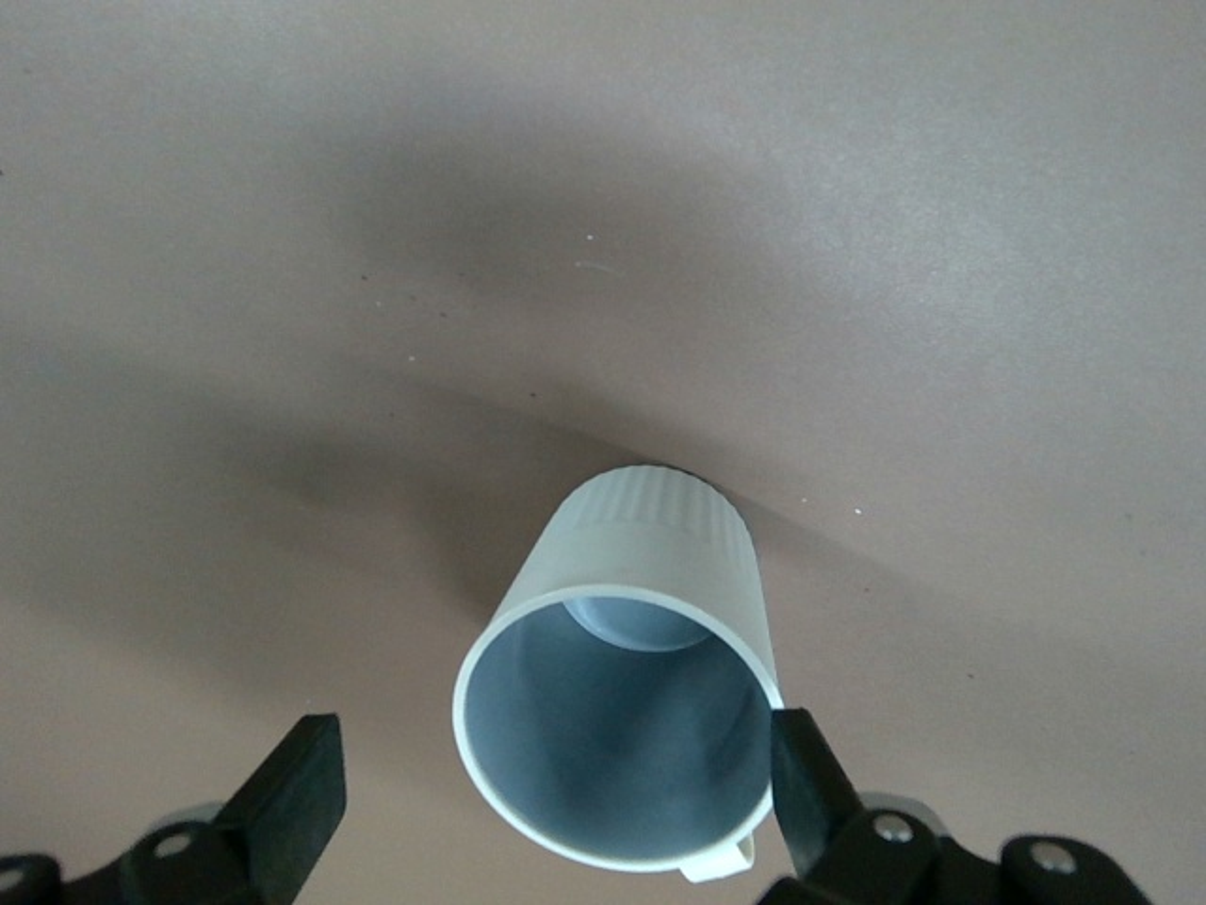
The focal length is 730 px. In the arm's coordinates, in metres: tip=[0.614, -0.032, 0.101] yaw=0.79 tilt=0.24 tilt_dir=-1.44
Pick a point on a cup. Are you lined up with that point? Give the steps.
Cup: at (617, 692)
Where the gripper would land: (615, 543)
Offset right in the image: about 0.004 m
Offset up in the image: about -0.044 m
Image right, in the arm's axes = (cos(yaw), sin(yaw)) = (cos(0.79), sin(0.79)) = (0.704, 0.710)
Image up, in the arm's axes = (-sin(yaw), cos(yaw)) = (-0.710, 0.704)
Move = offset right * image right + offset up * image up = 0.004 * (0.704, 0.710) + (-0.044) * (-0.710, 0.704) = (0.034, -0.028) m
New position = tip + move = (0.614, -0.032) + (0.034, -0.028) = (0.648, -0.060) m
Distance to move = sqrt(0.034^2 + (-0.028)^2) = 0.044 m
Lined up (within 0.02 m)? 0.044 >= 0.02, so no
